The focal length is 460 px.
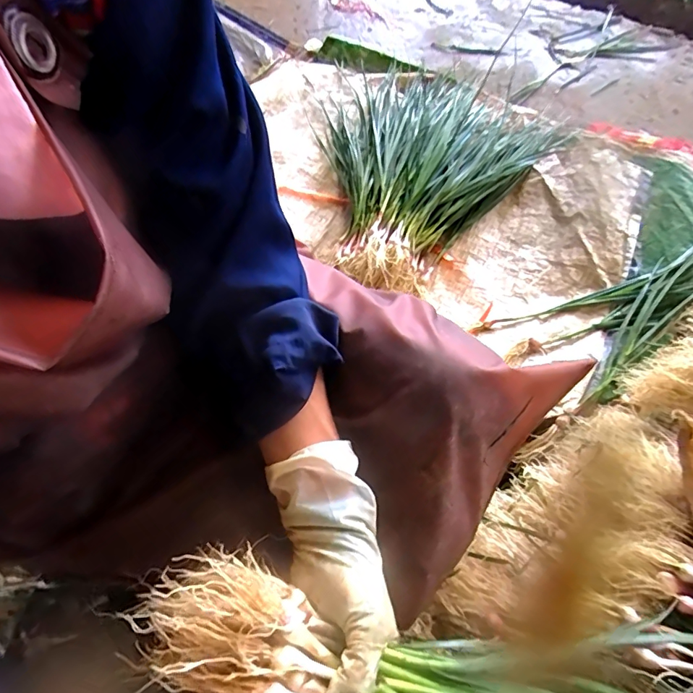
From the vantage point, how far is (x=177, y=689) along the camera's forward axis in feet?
0.871

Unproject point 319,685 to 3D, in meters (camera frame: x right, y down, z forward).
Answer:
(-0.016, 0.198, 0.266)

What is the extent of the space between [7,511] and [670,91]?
141.2 cm

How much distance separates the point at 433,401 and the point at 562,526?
31.9cm

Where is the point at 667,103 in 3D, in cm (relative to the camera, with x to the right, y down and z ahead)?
(72.0, -54.6, 102.4)

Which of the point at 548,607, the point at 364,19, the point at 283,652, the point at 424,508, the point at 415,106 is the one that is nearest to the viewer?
the point at 283,652

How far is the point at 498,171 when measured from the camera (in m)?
0.886

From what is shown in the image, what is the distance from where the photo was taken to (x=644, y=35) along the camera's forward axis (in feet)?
3.558

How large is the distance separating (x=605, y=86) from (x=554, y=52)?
5.67 inches

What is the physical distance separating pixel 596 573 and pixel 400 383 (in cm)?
27.2

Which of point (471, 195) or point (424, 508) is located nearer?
point (424, 508)

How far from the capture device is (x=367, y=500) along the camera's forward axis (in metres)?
0.322

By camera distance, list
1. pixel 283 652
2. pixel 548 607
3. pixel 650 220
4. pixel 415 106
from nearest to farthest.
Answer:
1. pixel 283 652
2. pixel 548 607
3. pixel 650 220
4. pixel 415 106

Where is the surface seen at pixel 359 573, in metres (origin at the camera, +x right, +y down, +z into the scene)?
(0.008, 0.149, 0.301)

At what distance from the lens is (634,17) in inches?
45.00

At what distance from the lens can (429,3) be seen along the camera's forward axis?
1.145m

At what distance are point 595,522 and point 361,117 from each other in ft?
2.749

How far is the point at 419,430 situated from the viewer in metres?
0.323

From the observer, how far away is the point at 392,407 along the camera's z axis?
331 millimetres

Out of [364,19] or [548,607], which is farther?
[364,19]

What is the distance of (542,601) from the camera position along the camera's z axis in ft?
1.356

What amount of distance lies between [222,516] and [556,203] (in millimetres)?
805

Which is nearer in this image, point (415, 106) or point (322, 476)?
point (322, 476)
